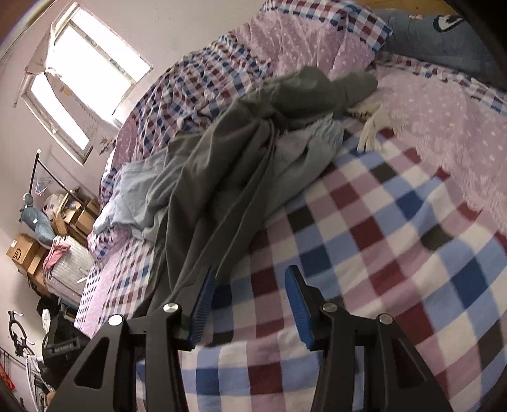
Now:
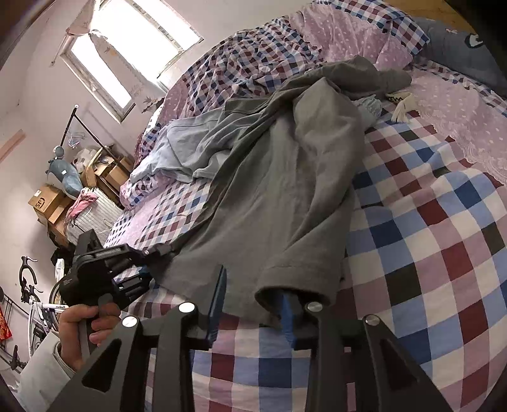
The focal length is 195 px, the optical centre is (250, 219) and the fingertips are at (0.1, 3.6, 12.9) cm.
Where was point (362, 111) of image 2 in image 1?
[314, 145]
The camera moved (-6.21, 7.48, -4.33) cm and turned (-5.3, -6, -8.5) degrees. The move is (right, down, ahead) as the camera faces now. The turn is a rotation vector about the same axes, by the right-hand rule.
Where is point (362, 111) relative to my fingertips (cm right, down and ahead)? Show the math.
Match in image 1: (314, 145)
Lens distortion: too large to triangulate
Depth by eye: about 21.6 cm
Right of the camera: about 16.2 cm
Down from the camera: about -15.7 cm
From the fingertips = (right, down, depth) - fingertips = (16.2, -15.7, 21.6) - (0.1, 3.6, 12.9) = (16.1, -19.3, 8.7) cm
Between the fingers? no
